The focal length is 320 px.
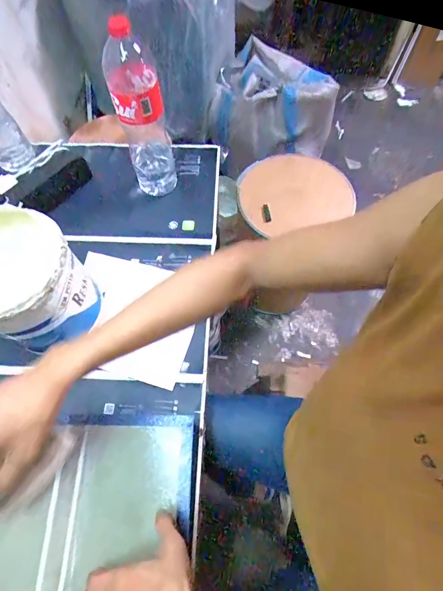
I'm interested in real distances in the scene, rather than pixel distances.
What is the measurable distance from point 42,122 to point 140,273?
85.9 centimetres

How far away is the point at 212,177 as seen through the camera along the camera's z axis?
77.8 centimetres

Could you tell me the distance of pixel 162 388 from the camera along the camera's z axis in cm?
55.3

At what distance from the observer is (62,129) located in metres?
1.220

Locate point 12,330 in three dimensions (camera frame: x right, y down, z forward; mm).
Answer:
(-304, 51, 469)

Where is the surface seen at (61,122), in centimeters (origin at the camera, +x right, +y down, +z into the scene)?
(-59.3, -64.2, 119.6)

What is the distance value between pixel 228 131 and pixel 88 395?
3.258 ft

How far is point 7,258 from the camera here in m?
0.494

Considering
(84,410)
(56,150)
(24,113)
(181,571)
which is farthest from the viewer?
(24,113)

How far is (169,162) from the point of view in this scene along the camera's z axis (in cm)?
72.2

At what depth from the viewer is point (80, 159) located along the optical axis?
74.4 centimetres

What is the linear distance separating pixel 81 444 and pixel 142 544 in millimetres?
140

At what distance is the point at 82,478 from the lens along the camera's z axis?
407mm

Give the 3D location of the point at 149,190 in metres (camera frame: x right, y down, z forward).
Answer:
(-0.162, -0.235, 0.721)

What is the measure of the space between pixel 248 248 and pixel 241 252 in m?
0.018

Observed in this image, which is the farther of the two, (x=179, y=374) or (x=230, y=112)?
(x=230, y=112)

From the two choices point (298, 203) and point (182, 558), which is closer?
point (182, 558)

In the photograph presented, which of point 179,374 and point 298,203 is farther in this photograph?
point 298,203

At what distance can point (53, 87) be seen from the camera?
112.9cm

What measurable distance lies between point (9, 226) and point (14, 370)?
260mm

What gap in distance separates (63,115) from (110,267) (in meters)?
0.888

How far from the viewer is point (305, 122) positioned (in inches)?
41.69

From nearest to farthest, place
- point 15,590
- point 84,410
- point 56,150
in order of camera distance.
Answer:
1. point 15,590
2. point 84,410
3. point 56,150
